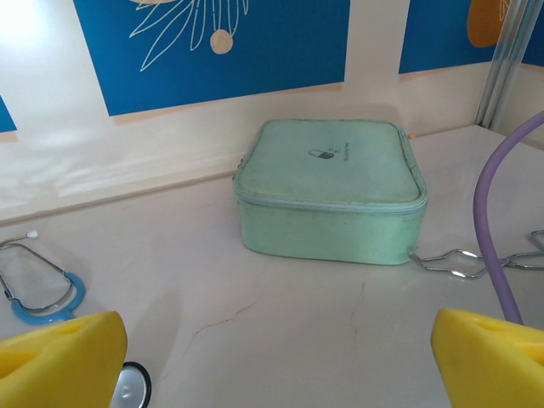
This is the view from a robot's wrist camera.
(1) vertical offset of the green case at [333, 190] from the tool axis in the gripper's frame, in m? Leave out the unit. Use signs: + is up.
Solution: -0.077
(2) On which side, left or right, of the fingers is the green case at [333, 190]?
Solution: right
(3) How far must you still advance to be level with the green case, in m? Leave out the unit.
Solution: 0.274
